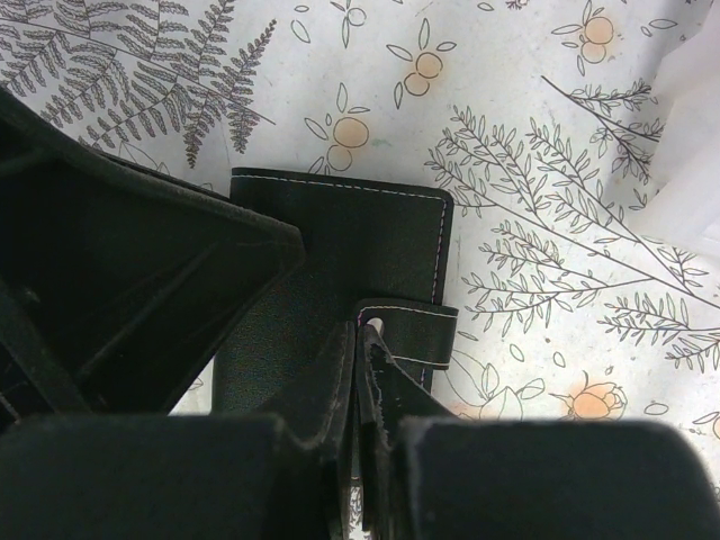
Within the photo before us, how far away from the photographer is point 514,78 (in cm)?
17.3

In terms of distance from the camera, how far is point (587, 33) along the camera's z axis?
0.17m

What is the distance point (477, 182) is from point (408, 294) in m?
0.05

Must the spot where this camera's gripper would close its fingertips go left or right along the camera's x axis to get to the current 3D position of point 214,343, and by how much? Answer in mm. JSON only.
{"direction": "left", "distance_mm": 37}

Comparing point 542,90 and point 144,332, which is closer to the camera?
point 144,332

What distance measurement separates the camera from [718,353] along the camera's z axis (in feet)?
0.57

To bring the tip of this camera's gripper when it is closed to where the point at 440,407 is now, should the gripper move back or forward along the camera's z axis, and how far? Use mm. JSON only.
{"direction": "back", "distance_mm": 65}

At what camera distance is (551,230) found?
6.86 inches

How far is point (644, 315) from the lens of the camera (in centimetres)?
17.4

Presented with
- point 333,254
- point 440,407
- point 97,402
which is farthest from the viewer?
point 333,254

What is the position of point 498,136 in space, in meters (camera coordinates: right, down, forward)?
(0.050, -0.048, 0.174)

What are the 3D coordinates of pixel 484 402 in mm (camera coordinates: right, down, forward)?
(46, 48, 178)

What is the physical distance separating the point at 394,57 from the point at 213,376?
13.4cm

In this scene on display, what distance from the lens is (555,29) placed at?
17.2 cm

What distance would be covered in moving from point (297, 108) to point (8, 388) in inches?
5.11

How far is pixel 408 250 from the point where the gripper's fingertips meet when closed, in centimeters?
3.2

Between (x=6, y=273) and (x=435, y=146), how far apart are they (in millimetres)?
135

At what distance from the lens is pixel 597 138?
0.17 metres

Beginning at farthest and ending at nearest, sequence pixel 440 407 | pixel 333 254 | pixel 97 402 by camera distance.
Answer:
1. pixel 333 254
2. pixel 97 402
3. pixel 440 407

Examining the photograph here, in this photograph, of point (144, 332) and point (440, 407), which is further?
point (144, 332)

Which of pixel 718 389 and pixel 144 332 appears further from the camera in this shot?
pixel 718 389

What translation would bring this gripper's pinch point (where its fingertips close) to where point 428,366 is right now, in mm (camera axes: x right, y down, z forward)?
(23, 11, 9)

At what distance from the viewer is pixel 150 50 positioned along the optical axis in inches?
7.05

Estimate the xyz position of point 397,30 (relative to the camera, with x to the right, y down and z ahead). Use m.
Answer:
(0.013, -0.086, 0.174)

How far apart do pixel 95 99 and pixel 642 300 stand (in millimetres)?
214

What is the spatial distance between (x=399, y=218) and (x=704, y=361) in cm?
12.3

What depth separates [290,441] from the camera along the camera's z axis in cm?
3.8
